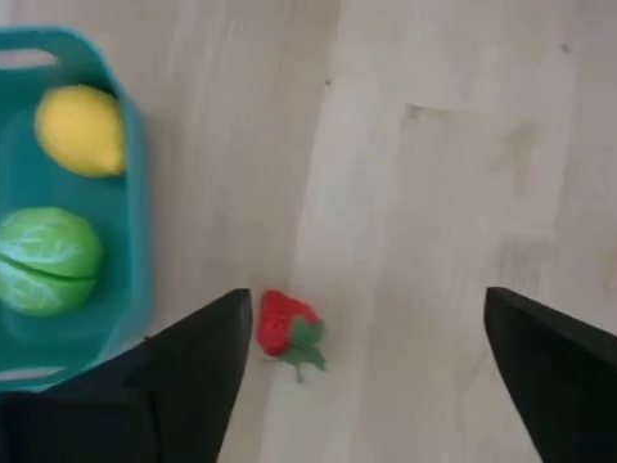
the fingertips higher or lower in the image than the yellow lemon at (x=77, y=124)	lower
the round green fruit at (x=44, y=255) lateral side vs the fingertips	left
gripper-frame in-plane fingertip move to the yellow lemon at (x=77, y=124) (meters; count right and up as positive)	(-0.129, 0.036)
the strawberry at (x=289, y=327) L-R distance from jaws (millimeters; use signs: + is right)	-29
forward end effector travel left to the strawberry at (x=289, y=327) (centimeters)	7.6
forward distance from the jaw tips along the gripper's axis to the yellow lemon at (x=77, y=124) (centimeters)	10.5
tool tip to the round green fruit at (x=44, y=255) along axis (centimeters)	7.6
